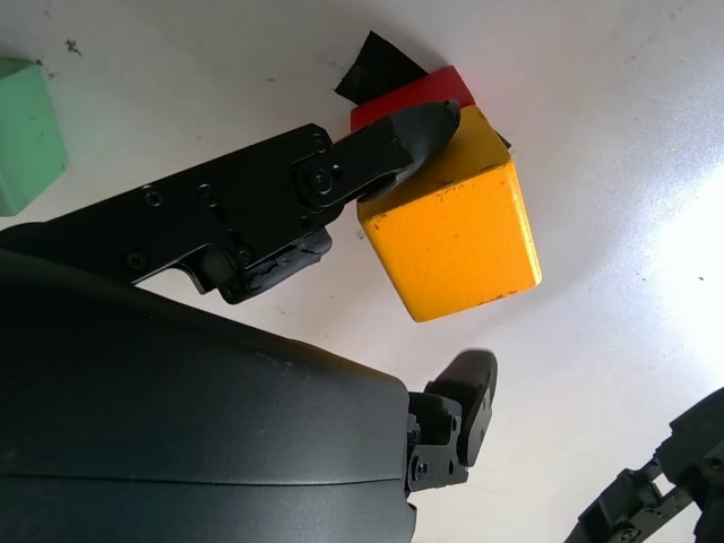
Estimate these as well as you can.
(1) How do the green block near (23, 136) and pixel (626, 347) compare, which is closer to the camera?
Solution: green block near (23, 136)
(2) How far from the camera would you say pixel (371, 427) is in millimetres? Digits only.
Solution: 84
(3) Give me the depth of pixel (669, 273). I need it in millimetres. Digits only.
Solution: 284
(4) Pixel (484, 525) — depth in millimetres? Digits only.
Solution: 518
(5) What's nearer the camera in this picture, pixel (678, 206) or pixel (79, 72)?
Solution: pixel (79, 72)
